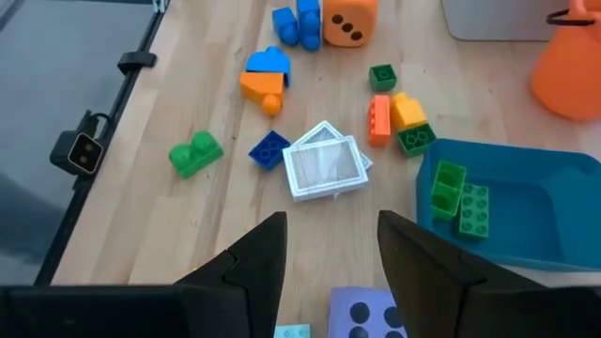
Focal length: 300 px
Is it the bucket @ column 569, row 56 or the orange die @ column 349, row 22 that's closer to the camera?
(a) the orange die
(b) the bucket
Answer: (b) the bucket
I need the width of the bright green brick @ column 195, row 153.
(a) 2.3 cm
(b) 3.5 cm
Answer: (b) 3.5 cm
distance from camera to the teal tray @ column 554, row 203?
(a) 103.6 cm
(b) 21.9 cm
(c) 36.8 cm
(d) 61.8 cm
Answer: (c) 36.8 cm
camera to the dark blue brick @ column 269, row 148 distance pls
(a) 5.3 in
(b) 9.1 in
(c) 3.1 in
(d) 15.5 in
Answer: (d) 15.5 in
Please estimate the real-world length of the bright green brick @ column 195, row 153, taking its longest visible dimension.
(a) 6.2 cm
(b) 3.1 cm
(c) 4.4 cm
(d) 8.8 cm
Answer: (a) 6.2 cm
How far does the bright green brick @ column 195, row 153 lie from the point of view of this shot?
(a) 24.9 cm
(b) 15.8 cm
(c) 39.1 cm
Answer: (c) 39.1 cm
